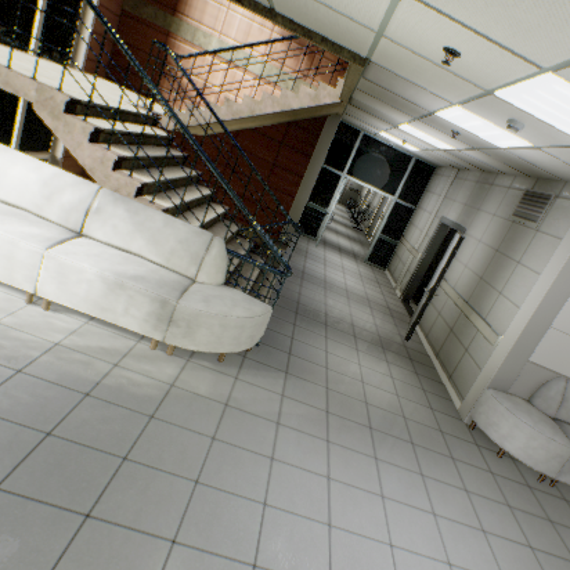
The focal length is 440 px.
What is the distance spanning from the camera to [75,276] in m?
4.21

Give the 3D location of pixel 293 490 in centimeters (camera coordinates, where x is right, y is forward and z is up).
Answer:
(8, 329, -158)

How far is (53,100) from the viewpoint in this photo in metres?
4.90

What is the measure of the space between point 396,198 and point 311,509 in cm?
1067

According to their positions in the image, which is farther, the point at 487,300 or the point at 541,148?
the point at 487,300

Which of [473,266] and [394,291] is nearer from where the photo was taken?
[473,266]

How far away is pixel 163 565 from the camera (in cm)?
243

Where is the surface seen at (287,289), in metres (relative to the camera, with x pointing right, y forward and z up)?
(0.07, 7.79, -0.11)

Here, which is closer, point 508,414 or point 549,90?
point 549,90

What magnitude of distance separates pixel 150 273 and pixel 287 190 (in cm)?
686

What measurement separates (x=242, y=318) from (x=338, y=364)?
179 centimetres

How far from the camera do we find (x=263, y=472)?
3.36 meters

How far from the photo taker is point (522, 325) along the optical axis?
5.11 meters

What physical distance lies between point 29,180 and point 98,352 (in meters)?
1.90

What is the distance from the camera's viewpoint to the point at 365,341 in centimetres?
693

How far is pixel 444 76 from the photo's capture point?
148 inches

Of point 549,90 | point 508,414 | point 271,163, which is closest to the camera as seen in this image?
point 549,90

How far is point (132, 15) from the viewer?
33.4 feet

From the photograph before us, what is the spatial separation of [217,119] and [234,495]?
5.86 meters

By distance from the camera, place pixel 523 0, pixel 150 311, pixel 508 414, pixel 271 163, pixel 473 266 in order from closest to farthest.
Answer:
pixel 523 0
pixel 150 311
pixel 508 414
pixel 473 266
pixel 271 163

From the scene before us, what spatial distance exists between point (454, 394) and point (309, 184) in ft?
20.9

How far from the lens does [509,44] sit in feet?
8.31

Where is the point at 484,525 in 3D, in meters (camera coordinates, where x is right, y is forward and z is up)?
(1.81, 3.68, -2.18)
